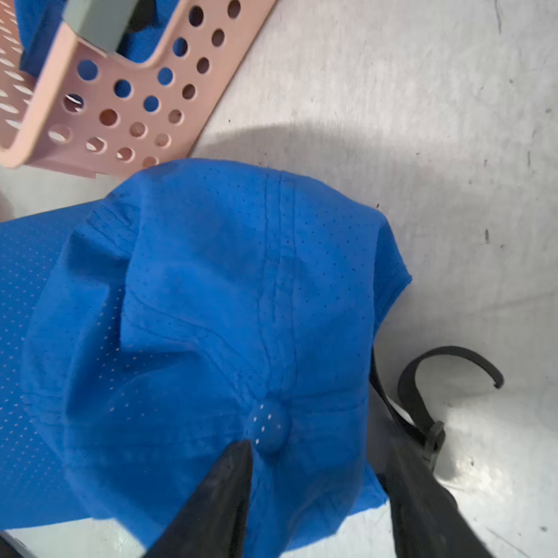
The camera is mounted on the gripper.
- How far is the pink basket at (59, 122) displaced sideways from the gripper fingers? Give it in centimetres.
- 11.1 cm left
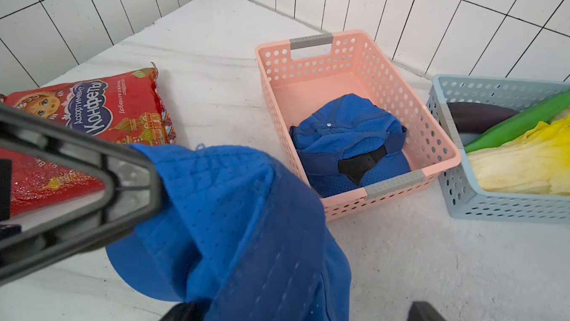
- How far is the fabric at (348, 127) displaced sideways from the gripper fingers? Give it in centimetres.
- 6.7 cm right
